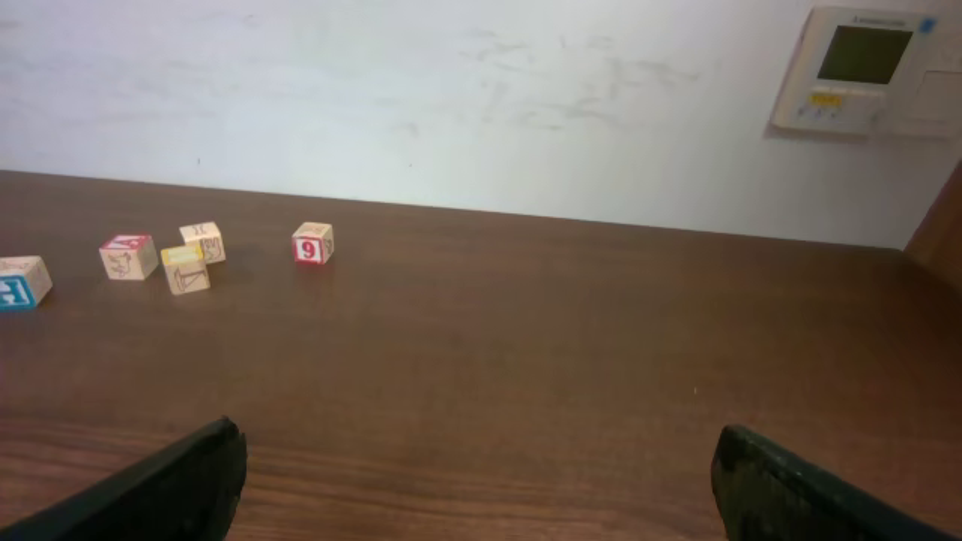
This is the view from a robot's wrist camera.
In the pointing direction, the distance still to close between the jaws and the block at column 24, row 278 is 26.2 centimeters.
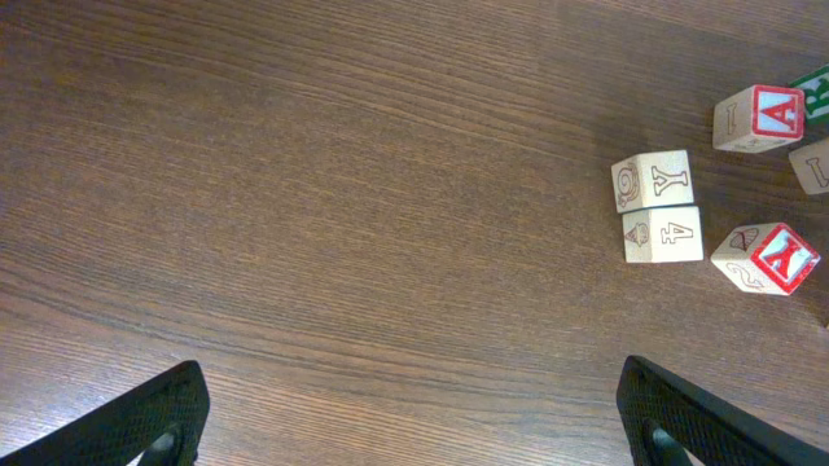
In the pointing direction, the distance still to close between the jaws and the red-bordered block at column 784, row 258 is 13.3 centimeters.
